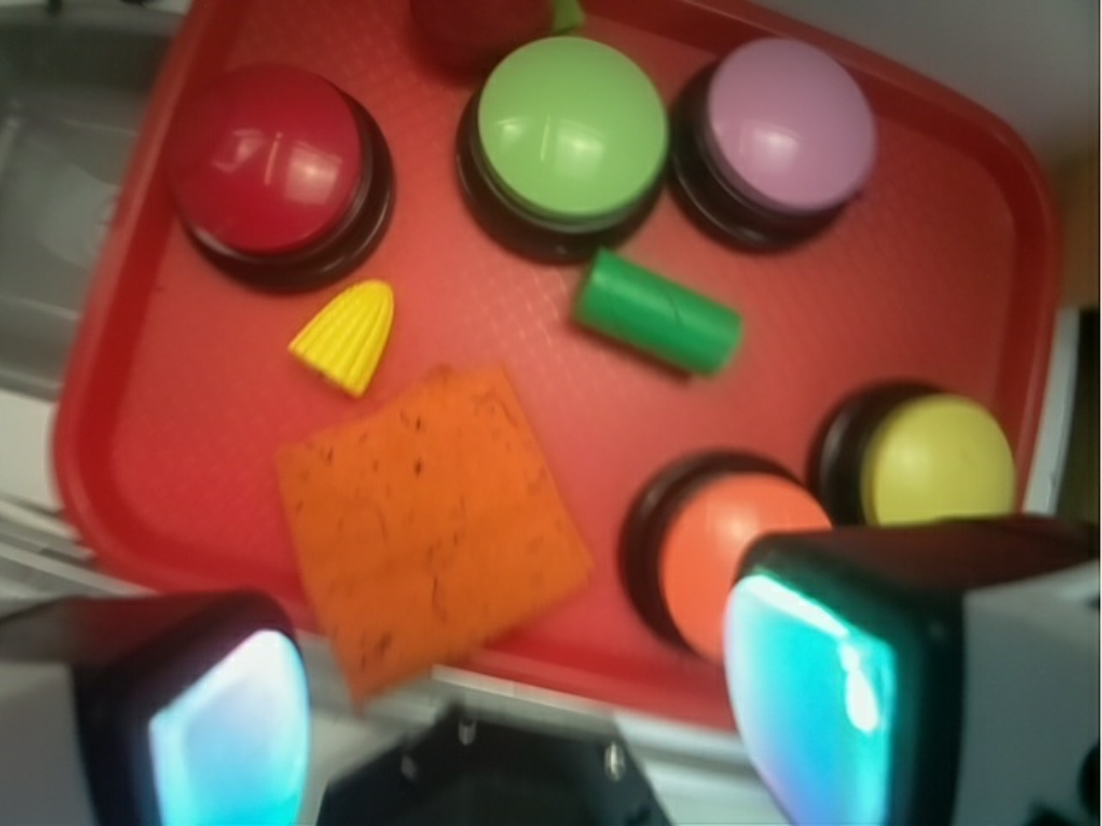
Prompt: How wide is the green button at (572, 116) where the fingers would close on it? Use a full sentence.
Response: Measured across, the green button at (572, 116) comes to 70 millimeters.

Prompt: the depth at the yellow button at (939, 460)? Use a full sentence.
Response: From the viewpoint of this photo, the yellow button at (939, 460) is 210 millimeters away.

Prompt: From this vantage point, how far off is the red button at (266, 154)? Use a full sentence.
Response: From the lens, the red button at (266, 154) is about 191 millimeters away.

